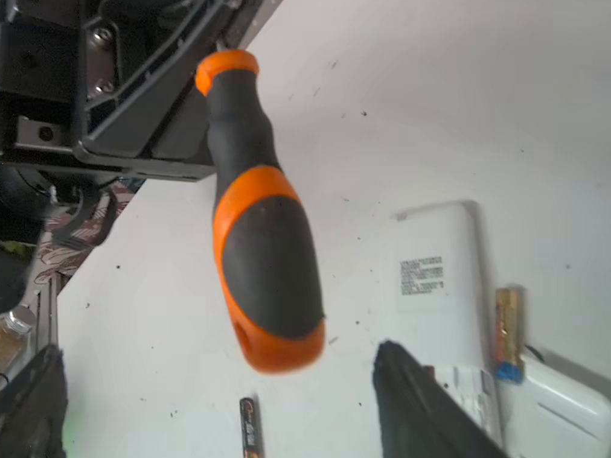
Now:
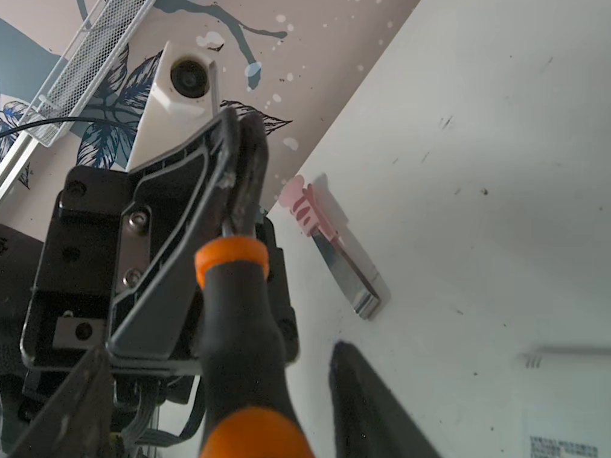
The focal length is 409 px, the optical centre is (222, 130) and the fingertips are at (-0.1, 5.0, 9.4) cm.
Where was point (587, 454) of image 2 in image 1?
[435, 261]
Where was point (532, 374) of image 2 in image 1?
[401, 225]
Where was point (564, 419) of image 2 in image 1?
[421, 246]
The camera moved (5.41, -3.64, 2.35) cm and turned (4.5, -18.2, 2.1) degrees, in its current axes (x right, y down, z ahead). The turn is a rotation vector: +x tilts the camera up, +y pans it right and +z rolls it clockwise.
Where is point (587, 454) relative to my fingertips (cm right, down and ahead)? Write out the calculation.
Match in image 1: (435, 261)
Lens distortion: small
Corrected for the turn = (435, 261) rotated by (-4.5, 18.2, -2.1) degrees = (662, 327)
Parallax in y = 327 - 454 = -127 px
Pixels from centre = 327 - 130 = 197 px
Depth = (focal length × move down - pixels from centre × move ahead) / parallax = (409 × (-3.64) - 197 × 2.35) / (-127) = (-1488.76 - 462.95) / (-127) = -1951.71 / (-127) = 15.4 cm
Right of the camera ≈ 13.8 cm
Down from the camera ≈ 11.5 cm
From the fingertips = (right, down, depth) - fingertips = (13.8, 11.5, 15.4) - (-0.1, 5.0, 9.4) = (13.9, 6.5, 6.0) cm
Is that point where the fingertips would close? no
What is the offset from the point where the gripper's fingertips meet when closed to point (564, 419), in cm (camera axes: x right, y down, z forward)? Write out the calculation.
Match in image 1: (421, 246)
Lens distortion: small
Corrected for the turn = (421, 246) rotated by (-4.5, 18.2, -2.1) degrees = (636, 305)
Parallax in y = 305 - 419 = -114 px
Pixels from centre = 305 - 130 = 175 px
Depth = (focal length × move down - pixels from centre × move ahead) / parallax = (409 × (-3.64) - 175 × 2.35) / (-114) = (-1488.76 - 411.25) / (-114) = -1900.01 / (-114) = 16.7 cm
Right of the camera ≈ 14.1 cm
Down from the camera ≈ 11.1 cm
From the fingertips = (right, down, depth) - fingertips = (14.1, 11.1, 16.7) - (-0.1, 5.0, 9.4) = (14.2, 6.1, 7.3) cm
Is that point where the fingertips would close? no
